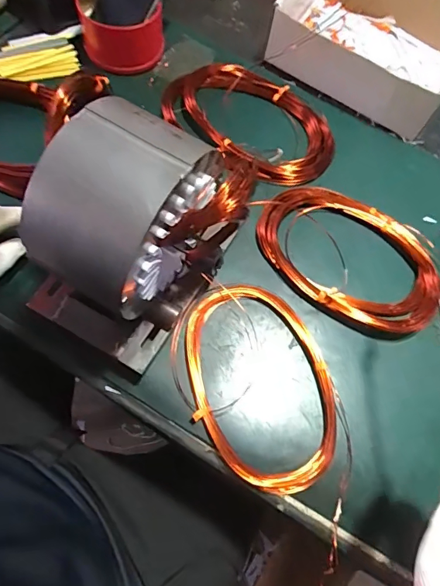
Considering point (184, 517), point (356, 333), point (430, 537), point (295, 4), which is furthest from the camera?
point (295, 4)

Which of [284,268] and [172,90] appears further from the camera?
[172,90]

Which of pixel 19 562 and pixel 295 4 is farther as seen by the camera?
pixel 295 4

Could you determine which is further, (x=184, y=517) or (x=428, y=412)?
(x=184, y=517)

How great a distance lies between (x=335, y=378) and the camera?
0.47m

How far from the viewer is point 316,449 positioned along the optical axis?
429mm

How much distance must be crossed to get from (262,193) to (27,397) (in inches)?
16.25

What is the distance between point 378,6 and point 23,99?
0.55m

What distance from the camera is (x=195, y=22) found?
2.117ft

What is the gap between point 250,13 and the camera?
2.146 ft

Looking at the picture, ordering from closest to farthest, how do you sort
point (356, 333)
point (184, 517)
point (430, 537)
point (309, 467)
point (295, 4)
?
1. point (430, 537)
2. point (309, 467)
3. point (356, 333)
4. point (184, 517)
5. point (295, 4)

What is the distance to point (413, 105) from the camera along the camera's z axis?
0.56 metres

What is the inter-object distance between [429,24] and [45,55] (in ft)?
1.89

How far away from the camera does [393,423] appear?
448 millimetres

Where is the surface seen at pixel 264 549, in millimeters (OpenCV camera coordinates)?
(110, 639, 1084)

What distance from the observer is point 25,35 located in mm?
589

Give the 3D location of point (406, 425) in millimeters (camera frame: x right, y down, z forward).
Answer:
(190, 135, 445)

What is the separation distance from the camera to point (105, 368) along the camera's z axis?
43.7cm

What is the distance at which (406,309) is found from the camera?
1.581 ft

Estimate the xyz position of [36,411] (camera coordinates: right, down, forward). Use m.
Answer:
(-0.244, 0.158, 0.580)

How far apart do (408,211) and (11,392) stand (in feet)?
1.89

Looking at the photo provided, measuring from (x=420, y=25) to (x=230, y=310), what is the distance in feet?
1.90

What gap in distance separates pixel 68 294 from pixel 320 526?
12.99 inches
